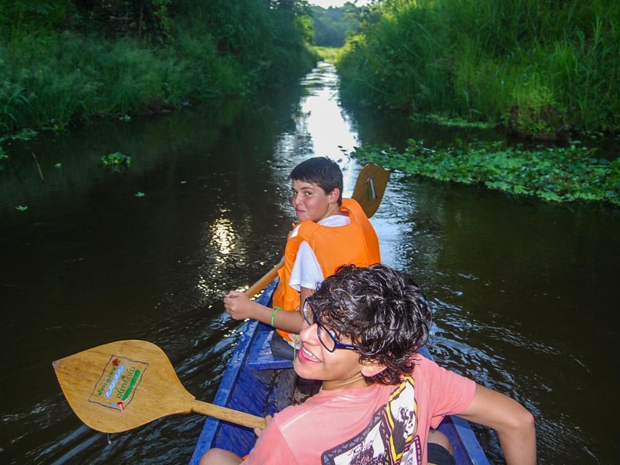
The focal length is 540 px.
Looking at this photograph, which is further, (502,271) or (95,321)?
(502,271)

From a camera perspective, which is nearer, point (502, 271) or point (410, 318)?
point (410, 318)

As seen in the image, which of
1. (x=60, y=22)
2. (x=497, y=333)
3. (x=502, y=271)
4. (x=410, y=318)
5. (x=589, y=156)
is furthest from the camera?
(x=60, y=22)

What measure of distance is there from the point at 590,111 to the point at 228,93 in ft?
39.2

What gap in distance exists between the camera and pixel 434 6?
13481mm

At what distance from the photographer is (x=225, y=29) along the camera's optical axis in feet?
66.1

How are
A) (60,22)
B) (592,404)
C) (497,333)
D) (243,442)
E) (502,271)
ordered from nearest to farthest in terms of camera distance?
(243,442)
(592,404)
(497,333)
(502,271)
(60,22)

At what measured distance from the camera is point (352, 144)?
9.97 metres

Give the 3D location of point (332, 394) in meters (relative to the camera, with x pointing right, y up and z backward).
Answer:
(0.05, -0.39, -1.31)

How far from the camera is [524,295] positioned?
4080 millimetres

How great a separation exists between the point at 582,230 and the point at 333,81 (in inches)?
915

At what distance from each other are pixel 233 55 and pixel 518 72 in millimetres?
13195

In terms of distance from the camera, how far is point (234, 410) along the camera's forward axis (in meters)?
2.05

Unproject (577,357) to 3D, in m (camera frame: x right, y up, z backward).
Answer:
(1.65, -0.77, -3.35)

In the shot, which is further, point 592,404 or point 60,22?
point 60,22

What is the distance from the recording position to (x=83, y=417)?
7.25 ft

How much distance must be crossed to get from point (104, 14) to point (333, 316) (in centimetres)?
1708

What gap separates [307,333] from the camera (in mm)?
1351

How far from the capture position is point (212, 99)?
1723cm

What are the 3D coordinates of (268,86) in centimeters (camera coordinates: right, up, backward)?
(-179, 626, -2319)

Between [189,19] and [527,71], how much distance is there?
12.5 metres

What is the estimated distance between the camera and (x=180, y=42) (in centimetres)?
1712

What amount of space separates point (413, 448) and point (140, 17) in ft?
56.0
